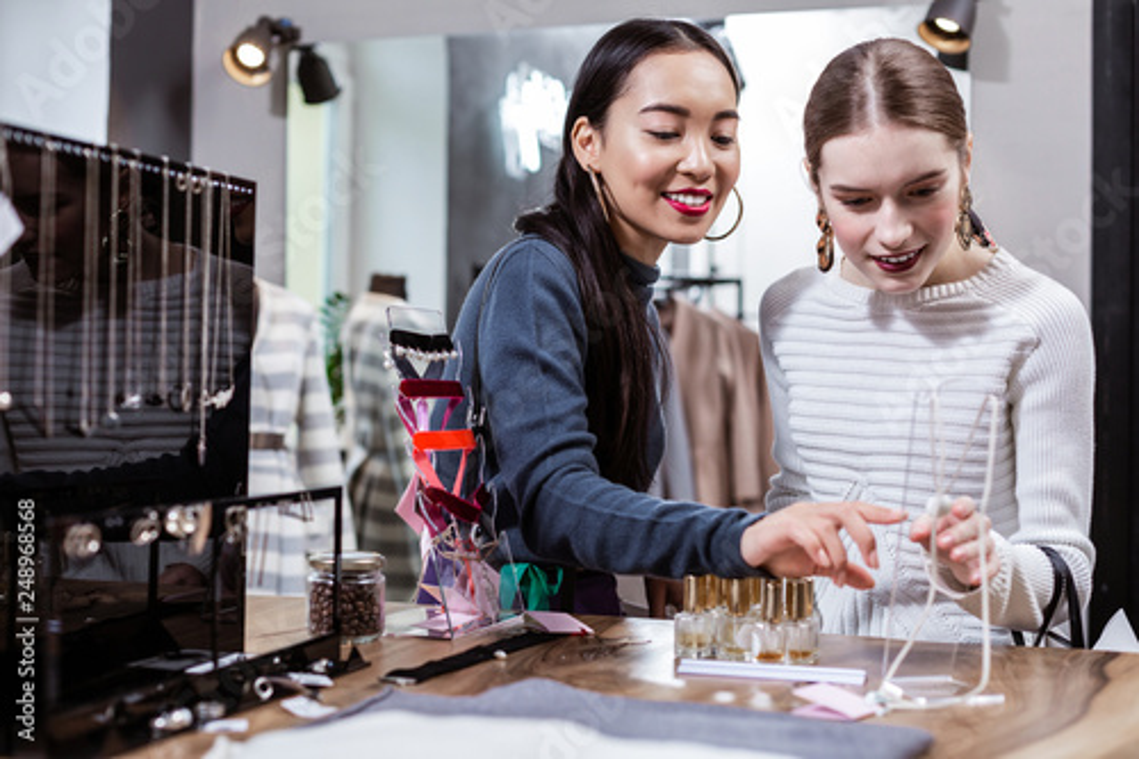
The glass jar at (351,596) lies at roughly 188 centimetres from the camera.
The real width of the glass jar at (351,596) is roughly 8 centimetres.
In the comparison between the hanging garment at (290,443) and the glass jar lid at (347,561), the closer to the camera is the glass jar lid.
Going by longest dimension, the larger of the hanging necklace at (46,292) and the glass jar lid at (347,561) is the hanging necklace.
